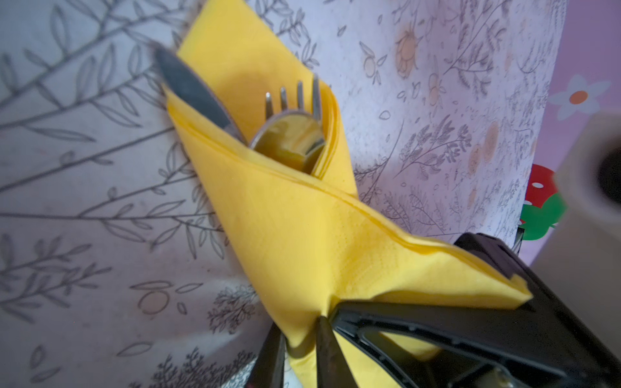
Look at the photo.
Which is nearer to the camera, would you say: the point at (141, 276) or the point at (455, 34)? That would be the point at (141, 276).
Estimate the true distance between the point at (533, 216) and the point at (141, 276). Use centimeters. Just about 64.2 cm.
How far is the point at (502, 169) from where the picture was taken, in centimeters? About 26.4 cm.
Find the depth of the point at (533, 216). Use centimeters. Roughly 44.1 cm.
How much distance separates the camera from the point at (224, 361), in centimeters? 8.4 cm from the camera.
